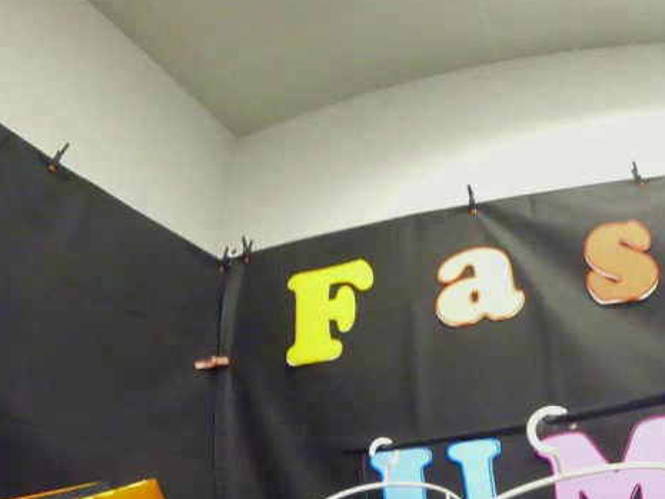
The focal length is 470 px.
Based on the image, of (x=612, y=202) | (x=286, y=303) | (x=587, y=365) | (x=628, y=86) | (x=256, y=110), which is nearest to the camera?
(x=587, y=365)

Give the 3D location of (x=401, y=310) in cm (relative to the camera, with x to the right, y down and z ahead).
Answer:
(17.9, 18.3, 117.9)

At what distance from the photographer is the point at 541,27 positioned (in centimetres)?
186.6

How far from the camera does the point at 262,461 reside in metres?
1.133

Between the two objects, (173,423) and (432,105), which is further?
(432,105)

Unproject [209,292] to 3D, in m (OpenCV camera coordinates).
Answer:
(-0.403, 0.140, 1.441)

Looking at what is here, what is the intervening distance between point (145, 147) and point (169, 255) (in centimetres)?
95.8

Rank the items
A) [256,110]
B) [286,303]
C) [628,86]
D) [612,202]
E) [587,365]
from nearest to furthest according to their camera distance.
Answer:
[587,365] → [612,202] → [286,303] → [628,86] → [256,110]

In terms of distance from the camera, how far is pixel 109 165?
180.4 cm

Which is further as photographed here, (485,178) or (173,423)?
(485,178)

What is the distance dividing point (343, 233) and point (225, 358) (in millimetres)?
553

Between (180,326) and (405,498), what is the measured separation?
32.23 inches

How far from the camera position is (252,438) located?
1.177 meters

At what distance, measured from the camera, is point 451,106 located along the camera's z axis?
2.005 metres

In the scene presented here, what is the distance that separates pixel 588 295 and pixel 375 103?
166.0cm

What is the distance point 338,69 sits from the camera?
2.213m

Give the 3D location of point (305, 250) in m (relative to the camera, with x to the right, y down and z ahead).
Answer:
(-0.086, 0.003, 1.430)

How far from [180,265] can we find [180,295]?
10.8 centimetres

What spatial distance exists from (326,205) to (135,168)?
3.016 feet

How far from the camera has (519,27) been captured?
74.51 inches

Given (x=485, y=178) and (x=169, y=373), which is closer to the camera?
(x=169, y=373)

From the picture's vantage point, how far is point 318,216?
193.9 cm

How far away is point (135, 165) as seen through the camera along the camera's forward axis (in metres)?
1.932
